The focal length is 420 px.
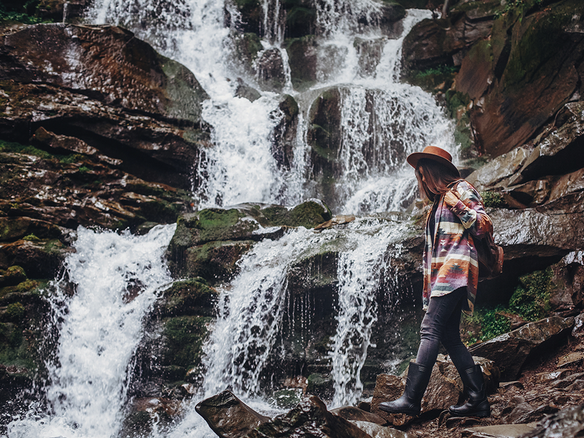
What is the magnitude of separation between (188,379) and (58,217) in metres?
4.61

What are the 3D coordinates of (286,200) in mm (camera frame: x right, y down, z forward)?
(-146, -529, 11609)

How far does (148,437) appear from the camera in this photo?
566 cm

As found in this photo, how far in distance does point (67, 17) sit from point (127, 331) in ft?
43.3

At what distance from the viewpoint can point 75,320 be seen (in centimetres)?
712

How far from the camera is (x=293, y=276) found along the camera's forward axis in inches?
267

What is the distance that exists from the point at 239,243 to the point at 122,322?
2440mm

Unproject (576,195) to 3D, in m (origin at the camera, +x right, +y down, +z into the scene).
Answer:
(4.16, -0.34, 6.08)

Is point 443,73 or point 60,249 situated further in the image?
point 443,73

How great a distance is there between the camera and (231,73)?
52.4 ft

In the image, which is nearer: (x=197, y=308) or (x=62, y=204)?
(x=197, y=308)

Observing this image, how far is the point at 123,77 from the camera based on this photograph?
11.0m

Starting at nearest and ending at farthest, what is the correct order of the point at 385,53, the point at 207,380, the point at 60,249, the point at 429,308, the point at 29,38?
the point at 429,308, the point at 207,380, the point at 60,249, the point at 29,38, the point at 385,53

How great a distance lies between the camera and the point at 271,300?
22.6 ft

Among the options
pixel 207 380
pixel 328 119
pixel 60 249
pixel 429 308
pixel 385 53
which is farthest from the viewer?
pixel 385 53

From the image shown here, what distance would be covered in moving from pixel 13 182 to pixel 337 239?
671 centimetres

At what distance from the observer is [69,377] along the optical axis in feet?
21.5

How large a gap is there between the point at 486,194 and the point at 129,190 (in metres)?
7.73

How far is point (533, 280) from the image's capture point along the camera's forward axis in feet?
19.6

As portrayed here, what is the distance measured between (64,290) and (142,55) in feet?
23.7

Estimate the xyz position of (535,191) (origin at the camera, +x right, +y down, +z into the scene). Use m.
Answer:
(4.06, -0.46, 6.93)

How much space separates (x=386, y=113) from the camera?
13.1 m

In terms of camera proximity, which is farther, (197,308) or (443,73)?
(443,73)
